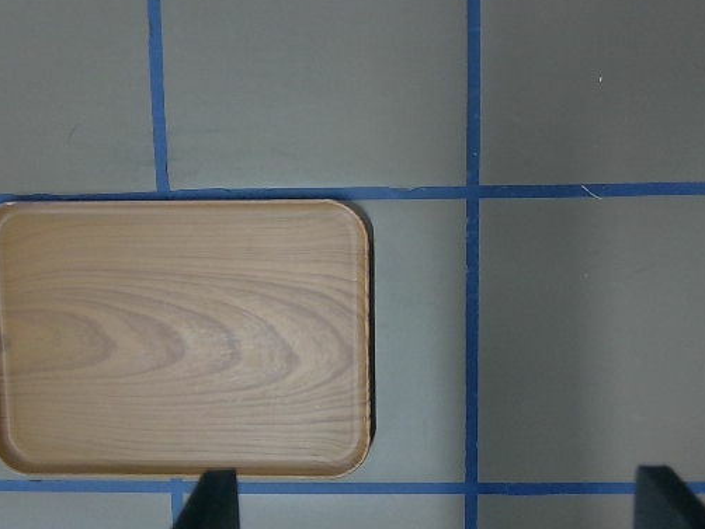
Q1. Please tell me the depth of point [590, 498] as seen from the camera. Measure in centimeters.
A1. Point [590, 498] sits about 52.3 cm away.

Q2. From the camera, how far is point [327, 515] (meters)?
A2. The depth is 0.543 m.

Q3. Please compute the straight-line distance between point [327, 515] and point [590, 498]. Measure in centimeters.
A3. 21.4 cm

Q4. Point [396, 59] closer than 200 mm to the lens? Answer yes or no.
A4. No

